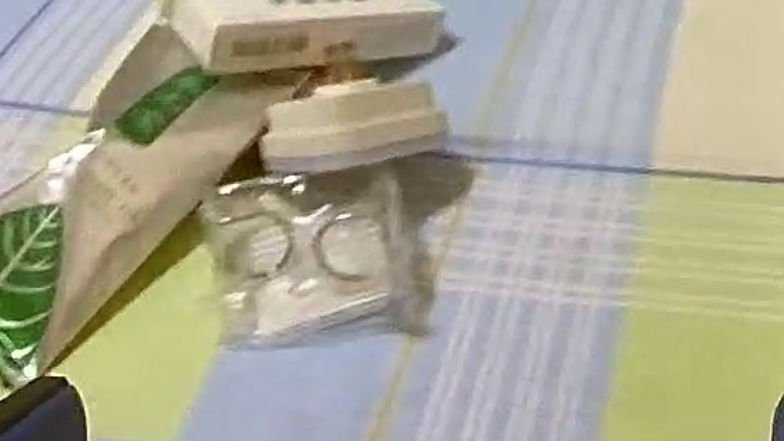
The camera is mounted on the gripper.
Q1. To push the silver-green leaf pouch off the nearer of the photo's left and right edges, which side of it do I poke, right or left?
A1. right

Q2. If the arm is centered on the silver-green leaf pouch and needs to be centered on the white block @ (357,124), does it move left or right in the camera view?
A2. right

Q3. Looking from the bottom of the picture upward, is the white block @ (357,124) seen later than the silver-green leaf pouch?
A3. yes

